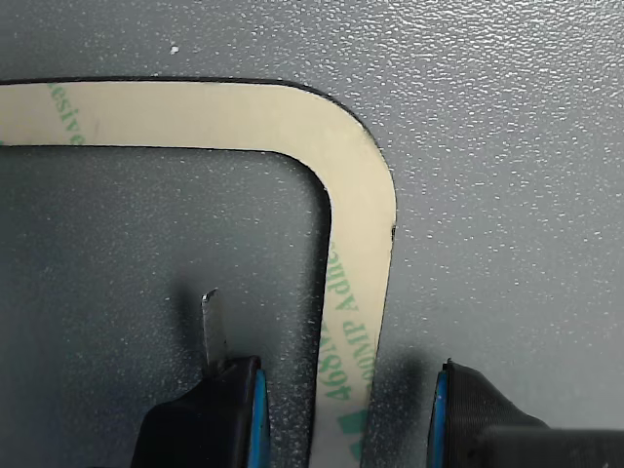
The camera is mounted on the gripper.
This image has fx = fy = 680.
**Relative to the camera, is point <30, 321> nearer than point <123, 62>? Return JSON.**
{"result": false}

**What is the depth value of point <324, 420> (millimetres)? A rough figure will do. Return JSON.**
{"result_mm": 131}

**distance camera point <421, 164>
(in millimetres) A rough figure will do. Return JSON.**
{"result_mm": 113}

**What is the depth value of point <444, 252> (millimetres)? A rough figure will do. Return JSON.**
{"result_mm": 121}

